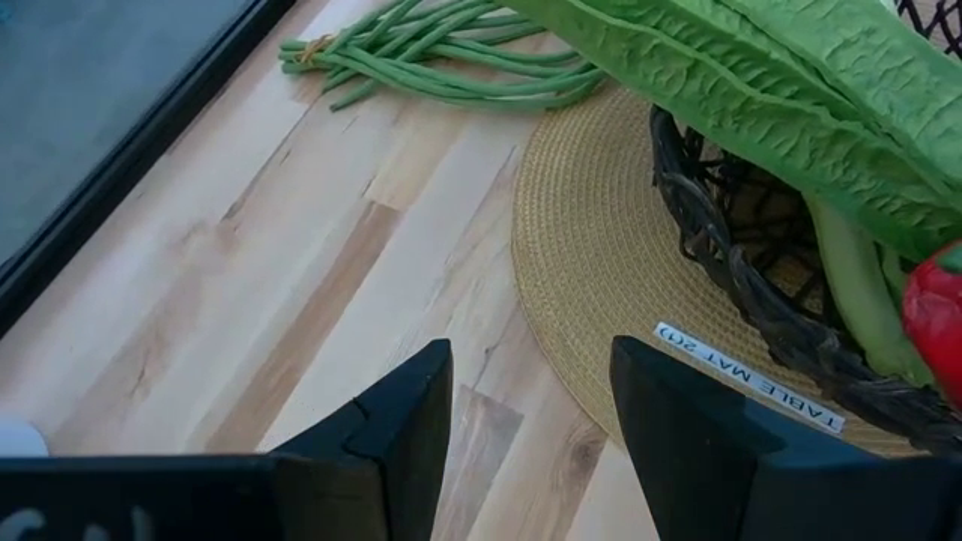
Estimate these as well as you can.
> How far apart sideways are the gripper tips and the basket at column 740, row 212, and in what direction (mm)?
Right by 136mm
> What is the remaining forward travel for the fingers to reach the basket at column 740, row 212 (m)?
0.179m
